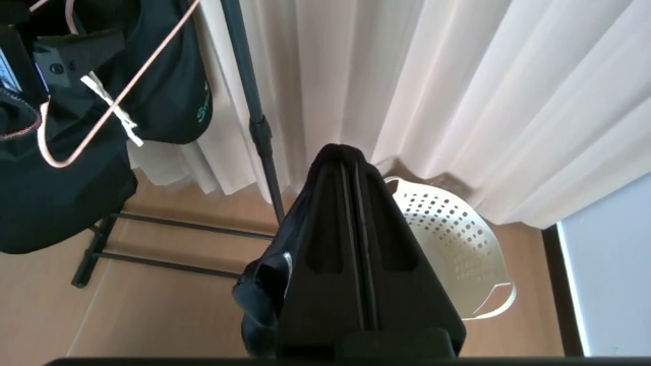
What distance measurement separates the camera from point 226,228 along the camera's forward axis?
1.268m

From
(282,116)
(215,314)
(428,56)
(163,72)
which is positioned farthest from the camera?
(215,314)

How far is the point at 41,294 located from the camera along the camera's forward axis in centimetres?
113.5

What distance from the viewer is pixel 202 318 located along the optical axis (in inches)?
44.18

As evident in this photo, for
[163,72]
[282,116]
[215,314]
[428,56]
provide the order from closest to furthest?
[163,72] → [428,56] → [282,116] → [215,314]

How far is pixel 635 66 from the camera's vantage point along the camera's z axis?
64.0 cm

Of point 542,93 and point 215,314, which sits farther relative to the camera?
point 215,314

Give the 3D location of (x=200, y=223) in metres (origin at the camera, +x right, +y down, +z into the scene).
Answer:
(-0.467, 0.152, 1.273)

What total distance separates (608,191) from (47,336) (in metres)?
1.856

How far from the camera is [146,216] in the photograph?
4.180ft

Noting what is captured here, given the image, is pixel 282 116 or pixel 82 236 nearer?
pixel 282 116

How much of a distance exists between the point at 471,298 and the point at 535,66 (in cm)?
66.2

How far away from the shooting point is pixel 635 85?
0.676 meters

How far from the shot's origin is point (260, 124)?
1.661 ft

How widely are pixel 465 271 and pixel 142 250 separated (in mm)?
1150

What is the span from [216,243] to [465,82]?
989 millimetres

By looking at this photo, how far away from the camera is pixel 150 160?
1151 millimetres

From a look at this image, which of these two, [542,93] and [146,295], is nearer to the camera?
[542,93]

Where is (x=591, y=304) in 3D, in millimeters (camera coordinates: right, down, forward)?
(859, 385, 1042)

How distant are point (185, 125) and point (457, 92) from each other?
59.7 cm

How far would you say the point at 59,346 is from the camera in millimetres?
1065

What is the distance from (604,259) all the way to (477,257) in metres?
0.391

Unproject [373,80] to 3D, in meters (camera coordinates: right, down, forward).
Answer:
(0.118, -0.236, 0.757)
